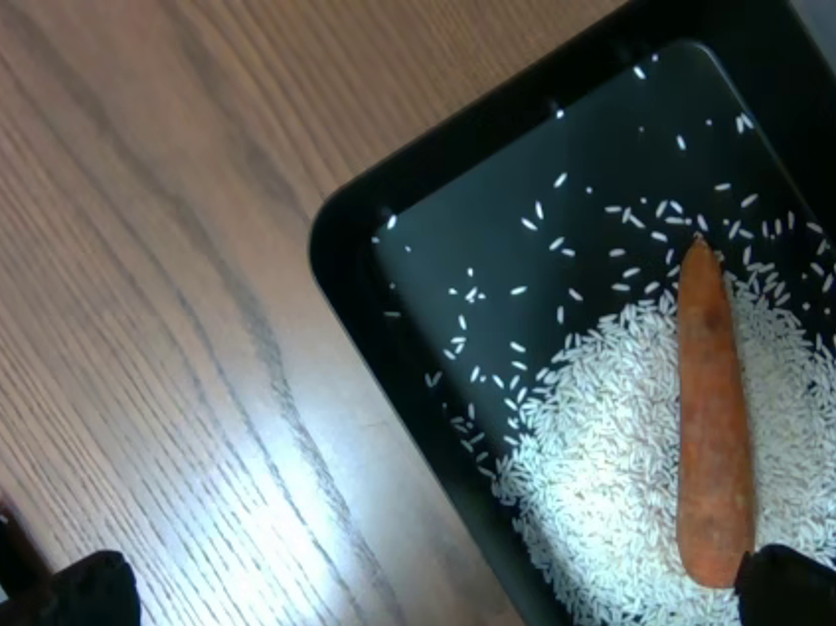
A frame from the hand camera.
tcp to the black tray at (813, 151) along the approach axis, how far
6.8in forward.
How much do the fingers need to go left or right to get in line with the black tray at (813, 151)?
It comes to 5.5in right.
